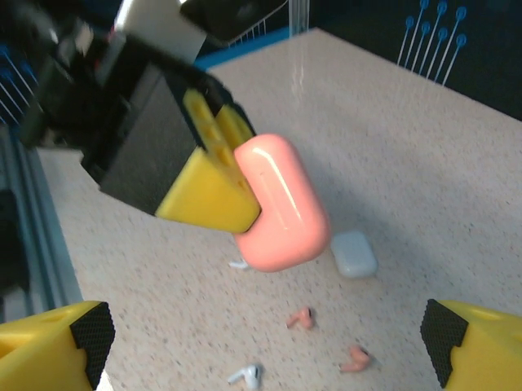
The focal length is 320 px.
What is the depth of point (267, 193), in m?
0.135
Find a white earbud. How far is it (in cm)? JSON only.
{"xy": [250, 372], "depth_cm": 30.2}
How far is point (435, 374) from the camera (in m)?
0.301
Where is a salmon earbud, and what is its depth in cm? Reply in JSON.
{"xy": [303, 315], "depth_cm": 33.4}
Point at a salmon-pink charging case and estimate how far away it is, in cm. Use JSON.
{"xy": [290, 232], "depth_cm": 13.3}
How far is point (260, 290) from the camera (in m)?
0.368
